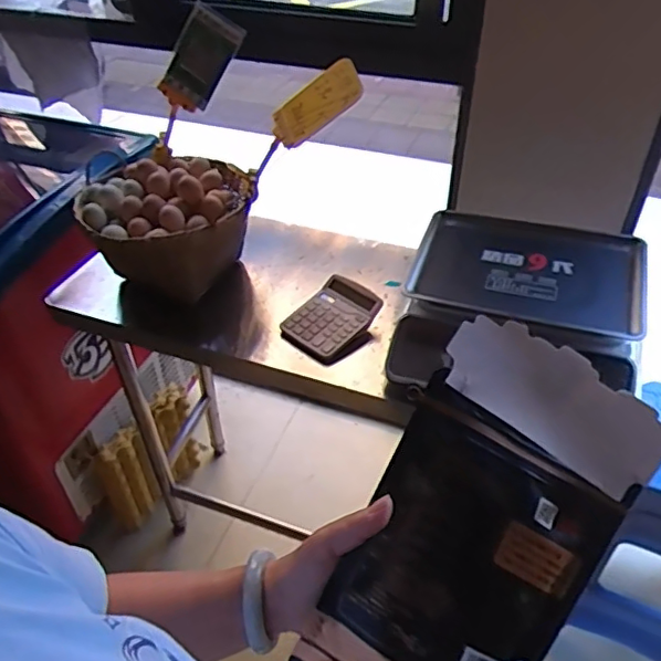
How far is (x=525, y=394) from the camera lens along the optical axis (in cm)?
43.6

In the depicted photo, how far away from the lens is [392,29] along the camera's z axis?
120.4 centimetres

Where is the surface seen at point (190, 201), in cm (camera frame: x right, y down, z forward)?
(-24.8, -22.8, 109.4)

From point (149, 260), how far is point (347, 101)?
411 millimetres

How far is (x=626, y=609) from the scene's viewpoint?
1.185 metres

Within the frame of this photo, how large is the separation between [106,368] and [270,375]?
611 millimetres

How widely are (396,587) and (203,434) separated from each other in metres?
1.409

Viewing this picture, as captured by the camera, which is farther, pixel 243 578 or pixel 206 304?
pixel 206 304

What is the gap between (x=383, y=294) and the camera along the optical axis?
3.643 ft

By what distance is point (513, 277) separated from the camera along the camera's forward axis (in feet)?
3.134

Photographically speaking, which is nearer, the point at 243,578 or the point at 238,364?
the point at 243,578

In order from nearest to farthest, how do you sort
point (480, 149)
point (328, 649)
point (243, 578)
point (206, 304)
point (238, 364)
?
point (328, 649) → point (243, 578) → point (238, 364) → point (480, 149) → point (206, 304)

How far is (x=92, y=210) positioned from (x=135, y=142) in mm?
604

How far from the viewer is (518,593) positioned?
1.336 feet

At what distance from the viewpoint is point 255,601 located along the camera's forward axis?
1.474 feet

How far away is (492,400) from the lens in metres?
0.434

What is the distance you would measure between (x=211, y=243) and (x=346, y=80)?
338 mm

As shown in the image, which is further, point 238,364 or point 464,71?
point 464,71

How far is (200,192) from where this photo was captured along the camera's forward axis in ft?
3.578

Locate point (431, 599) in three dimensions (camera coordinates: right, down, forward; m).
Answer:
(0.067, 0.177, 0.406)

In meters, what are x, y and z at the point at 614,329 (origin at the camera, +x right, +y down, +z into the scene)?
(0.396, -0.001, 0.863)

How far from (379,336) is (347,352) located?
74mm

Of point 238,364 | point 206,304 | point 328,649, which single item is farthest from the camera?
point 206,304
